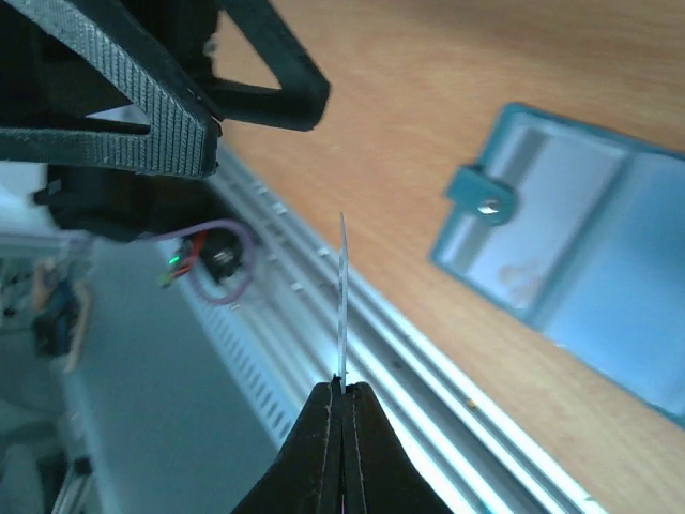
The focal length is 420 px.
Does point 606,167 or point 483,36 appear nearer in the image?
point 606,167

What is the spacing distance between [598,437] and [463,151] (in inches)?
6.66

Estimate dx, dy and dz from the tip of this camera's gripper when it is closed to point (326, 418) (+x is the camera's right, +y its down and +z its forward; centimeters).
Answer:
(-0.3, -0.5, -2.1)

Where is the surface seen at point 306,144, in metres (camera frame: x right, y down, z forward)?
(-0.028, -0.094, 0.361)

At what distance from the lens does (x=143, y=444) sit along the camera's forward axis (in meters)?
0.52

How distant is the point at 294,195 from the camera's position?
1.203 feet

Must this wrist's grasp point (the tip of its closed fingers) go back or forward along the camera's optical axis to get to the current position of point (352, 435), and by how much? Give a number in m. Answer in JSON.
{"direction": "back", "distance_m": 0.026}

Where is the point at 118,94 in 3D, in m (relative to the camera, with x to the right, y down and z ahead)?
(-0.079, -0.057, 0.149)

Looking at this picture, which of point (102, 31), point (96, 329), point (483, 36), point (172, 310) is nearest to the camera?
point (102, 31)

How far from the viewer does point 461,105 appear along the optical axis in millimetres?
262

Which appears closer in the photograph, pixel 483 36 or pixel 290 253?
pixel 483 36

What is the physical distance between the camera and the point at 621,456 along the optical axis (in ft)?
0.64

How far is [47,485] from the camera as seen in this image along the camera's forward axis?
110.1 cm

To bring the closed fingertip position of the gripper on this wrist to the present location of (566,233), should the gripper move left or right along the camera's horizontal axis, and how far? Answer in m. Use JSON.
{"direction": "right", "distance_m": 0.112}

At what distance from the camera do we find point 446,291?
0.26m

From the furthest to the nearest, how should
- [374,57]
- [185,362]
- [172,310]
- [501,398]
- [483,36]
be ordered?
1. [172,310]
2. [185,362]
3. [374,57]
4. [483,36]
5. [501,398]

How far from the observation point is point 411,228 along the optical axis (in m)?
0.28

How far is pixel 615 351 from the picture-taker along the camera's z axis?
188mm

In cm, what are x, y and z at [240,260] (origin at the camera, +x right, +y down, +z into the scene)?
(-9.7, 0.7, 41.1)

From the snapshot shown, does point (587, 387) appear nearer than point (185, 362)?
Yes

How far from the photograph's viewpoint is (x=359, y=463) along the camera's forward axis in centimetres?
6.2

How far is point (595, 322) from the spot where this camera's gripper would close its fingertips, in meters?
0.15

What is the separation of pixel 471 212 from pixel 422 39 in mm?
134

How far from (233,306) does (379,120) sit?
0.730 ft

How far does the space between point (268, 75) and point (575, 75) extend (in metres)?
0.28

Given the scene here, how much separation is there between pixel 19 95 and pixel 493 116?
8.90 inches

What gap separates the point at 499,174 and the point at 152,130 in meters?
0.19
